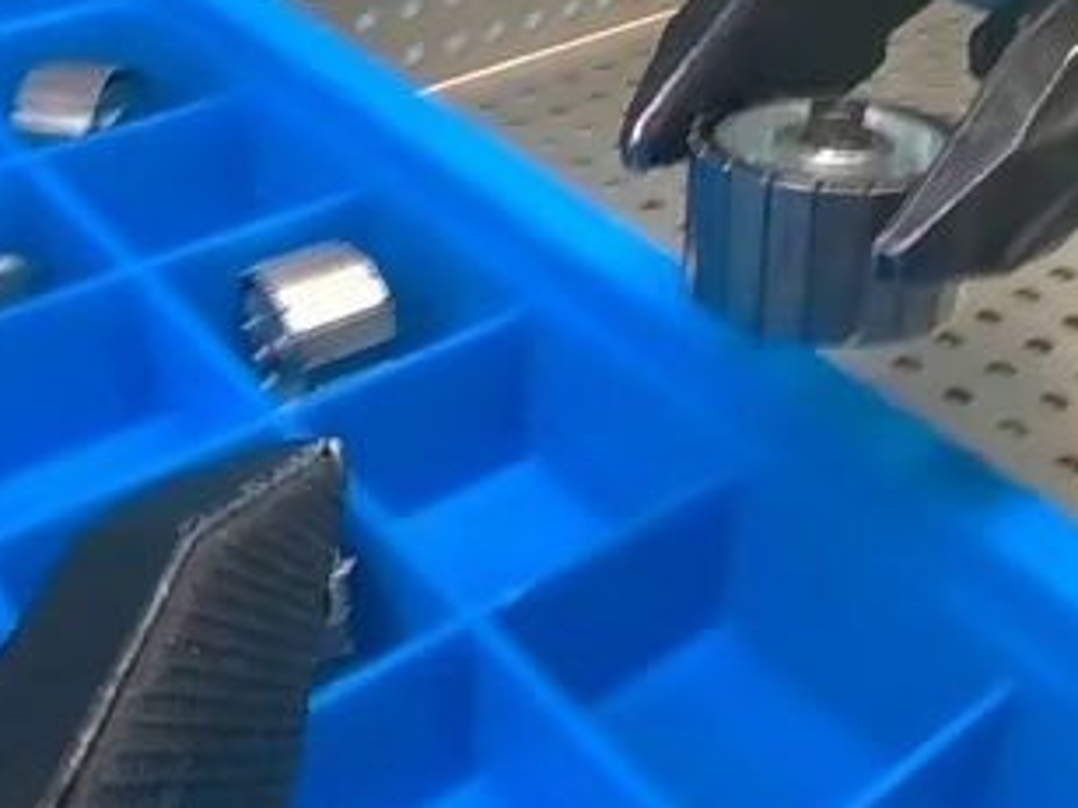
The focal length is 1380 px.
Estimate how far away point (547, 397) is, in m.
0.257
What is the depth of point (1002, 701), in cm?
18.8
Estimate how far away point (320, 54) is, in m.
0.300
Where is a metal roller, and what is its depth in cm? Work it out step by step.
Pixel: (799, 183)
Endpoints: (820, 103), (820, 341)
Apparent size = 341 - 103 = 238 px
Real size ≈ 3.1 cm
Depth = focal length · real size / apparent size = 1380 · 3.1 / 238 = 18.0 cm
